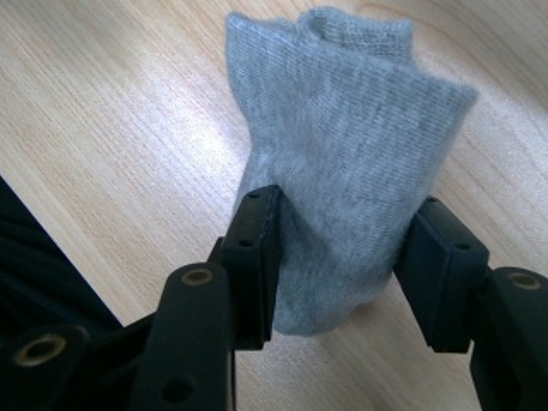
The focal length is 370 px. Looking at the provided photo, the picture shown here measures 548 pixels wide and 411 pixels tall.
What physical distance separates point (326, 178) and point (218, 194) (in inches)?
2.43

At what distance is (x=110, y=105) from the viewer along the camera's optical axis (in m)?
0.141

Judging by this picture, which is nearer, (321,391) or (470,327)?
(470,327)

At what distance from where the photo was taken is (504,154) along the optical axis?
10.5cm

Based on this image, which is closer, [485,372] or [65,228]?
[485,372]

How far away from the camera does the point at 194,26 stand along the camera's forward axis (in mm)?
131

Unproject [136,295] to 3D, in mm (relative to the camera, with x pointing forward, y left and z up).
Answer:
(142, 51, -33)

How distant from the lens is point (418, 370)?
0.381ft

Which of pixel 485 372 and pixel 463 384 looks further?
pixel 463 384

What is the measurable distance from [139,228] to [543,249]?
134 millimetres

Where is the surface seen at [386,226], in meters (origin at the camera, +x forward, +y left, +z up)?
(0.078, -0.024, -0.005)

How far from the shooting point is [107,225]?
14.4 cm

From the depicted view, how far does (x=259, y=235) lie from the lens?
0.242 feet

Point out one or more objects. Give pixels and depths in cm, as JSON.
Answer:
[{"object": "wooden table", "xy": [72, 120], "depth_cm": 14.6}, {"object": "rolled grey sock", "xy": [346, 163], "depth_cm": 7.4}]

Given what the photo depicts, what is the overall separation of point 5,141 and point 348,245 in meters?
0.146

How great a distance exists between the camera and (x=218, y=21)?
0.422ft

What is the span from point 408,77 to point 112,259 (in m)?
0.123

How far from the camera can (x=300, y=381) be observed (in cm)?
12.7
